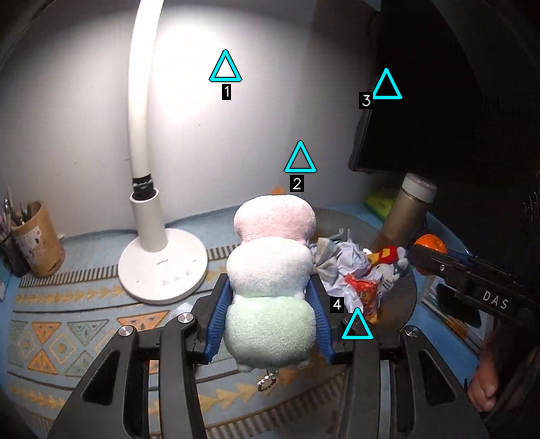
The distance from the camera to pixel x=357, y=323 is 71 mm.
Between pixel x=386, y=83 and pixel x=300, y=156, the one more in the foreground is pixel x=386, y=83.
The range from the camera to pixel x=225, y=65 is 251 mm.
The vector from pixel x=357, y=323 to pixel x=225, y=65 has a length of 359 mm.
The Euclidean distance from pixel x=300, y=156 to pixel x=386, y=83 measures 238 mm.
